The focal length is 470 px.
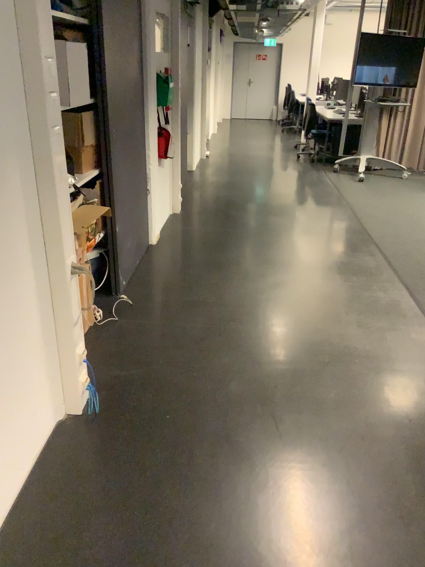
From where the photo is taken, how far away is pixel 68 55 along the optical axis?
2223 millimetres

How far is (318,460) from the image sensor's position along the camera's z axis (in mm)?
1905

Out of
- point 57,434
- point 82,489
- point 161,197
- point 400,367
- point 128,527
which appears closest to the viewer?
point 128,527

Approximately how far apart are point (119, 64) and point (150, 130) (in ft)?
2.81

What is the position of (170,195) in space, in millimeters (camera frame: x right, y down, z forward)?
(-430, -859, 4910)

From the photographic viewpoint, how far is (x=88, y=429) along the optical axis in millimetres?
2029

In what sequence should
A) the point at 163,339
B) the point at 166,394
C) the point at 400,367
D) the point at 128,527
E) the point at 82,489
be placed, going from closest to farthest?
the point at 128,527 < the point at 82,489 < the point at 166,394 < the point at 400,367 < the point at 163,339

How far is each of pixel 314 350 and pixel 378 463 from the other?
2.75 ft

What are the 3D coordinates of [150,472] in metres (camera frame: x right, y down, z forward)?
(-0.24, 0.76, 1.83)

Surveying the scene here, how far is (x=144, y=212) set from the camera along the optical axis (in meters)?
3.44

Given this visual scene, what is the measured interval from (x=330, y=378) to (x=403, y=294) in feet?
4.23

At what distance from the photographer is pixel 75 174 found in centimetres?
261

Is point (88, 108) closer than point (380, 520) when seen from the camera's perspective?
No

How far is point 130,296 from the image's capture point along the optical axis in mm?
3203

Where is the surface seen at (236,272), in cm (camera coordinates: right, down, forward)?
(20, -4, 365)

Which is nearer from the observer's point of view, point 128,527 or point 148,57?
point 128,527

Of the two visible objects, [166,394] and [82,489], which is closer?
[82,489]

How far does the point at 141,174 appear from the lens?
327cm

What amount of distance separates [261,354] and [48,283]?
49.8 inches

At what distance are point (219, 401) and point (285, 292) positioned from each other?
4.27 ft

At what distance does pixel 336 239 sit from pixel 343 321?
1.61 metres

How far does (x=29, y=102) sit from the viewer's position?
5.08 feet

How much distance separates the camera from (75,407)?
6.90ft
